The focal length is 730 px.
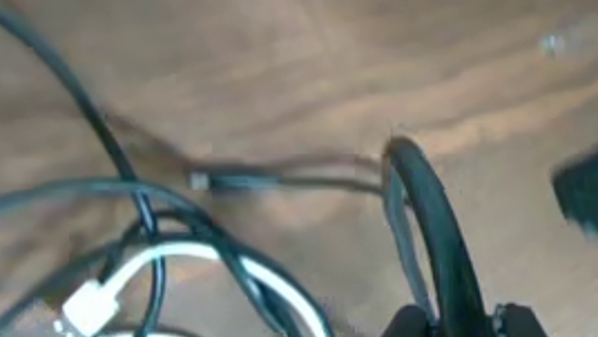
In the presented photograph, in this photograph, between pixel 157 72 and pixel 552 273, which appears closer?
pixel 157 72

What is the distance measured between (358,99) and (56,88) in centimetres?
13.3

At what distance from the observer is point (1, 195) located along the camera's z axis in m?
0.318

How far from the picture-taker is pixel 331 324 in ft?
1.115

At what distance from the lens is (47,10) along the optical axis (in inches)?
13.24

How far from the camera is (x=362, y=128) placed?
36.3 centimetres

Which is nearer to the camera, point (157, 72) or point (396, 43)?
point (157, 72)

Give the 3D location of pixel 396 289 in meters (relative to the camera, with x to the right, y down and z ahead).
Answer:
(0.047, 0.057, 0.351)

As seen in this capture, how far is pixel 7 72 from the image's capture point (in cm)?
32.8

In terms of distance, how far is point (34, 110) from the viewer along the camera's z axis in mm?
327

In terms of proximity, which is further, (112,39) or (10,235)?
(112,39)

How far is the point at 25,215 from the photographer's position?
318mm

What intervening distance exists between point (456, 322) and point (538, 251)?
307 millimetres

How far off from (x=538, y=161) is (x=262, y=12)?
0.168m

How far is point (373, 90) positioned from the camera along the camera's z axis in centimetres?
36.9

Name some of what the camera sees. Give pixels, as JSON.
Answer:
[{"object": "black cable", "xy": [447, 235]}, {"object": "white cable", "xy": [195, 251]}]

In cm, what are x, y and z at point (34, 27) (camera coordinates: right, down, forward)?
(-10.9, -6.0, 33.3)

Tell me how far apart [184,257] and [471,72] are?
17.5cm
